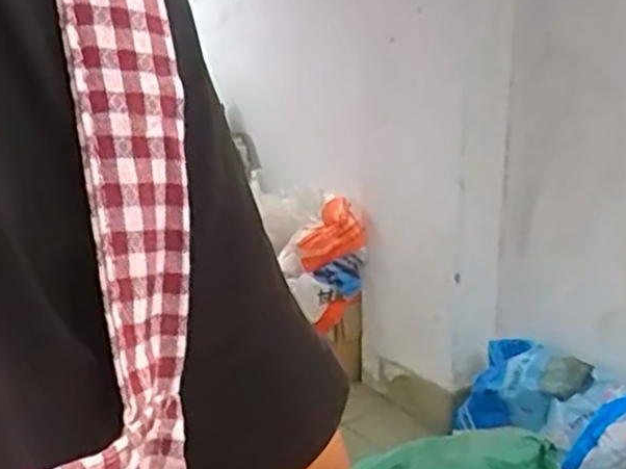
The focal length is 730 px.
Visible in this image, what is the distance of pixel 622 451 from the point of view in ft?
4.367

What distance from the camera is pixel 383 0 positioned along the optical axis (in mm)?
1983

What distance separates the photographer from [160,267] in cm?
21.3

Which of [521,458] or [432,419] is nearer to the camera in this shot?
[521,458]

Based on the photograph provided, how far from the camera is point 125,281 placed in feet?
0.661

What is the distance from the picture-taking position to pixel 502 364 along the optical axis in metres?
1.735

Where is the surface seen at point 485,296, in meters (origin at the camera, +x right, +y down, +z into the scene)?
(0.444, 0.160, 1.847)

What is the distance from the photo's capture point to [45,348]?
0.634 feet

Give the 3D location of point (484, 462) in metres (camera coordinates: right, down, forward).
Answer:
(0.322, 0.429, 1.330)

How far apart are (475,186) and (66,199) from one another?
173.0 centimetres

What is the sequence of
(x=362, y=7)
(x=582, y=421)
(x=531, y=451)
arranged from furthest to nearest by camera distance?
(x=362, y=7), (x=582, y=421), (x=531, y=451)

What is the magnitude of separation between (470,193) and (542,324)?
445 mm

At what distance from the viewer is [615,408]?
56.74 inches

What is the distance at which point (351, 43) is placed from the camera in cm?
205.9

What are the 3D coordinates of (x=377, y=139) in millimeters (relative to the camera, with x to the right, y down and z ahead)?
(181, -260, 2024)

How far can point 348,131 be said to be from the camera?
82.53 inches

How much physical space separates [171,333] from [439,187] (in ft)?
5.712

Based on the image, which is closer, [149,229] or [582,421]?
[149,229]

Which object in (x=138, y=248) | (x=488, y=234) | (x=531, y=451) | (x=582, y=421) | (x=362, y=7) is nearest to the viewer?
(x=138, y=248)

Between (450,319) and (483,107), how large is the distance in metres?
0.553

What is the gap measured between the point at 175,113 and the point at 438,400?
71.57 inches

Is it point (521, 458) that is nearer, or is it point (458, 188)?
point (521, 458)

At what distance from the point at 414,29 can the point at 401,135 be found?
10.84 inches
